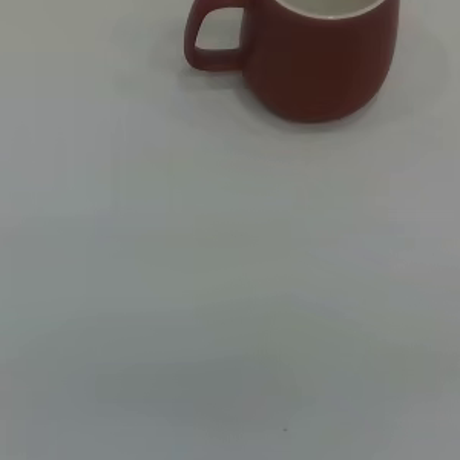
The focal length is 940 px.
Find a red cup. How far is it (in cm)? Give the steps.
Pixel: (313, 54)
Edges: (184, 38), (394, 38)
Apparent size = 394 − 184 = 210 px
Real size ≈ 12.0 cm
Depth = focal length × real size / apparent size = 940 × 12.0 / 210 = 53.7 cm
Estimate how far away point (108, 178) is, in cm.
54.7
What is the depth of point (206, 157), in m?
0.555
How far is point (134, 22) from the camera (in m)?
0.600
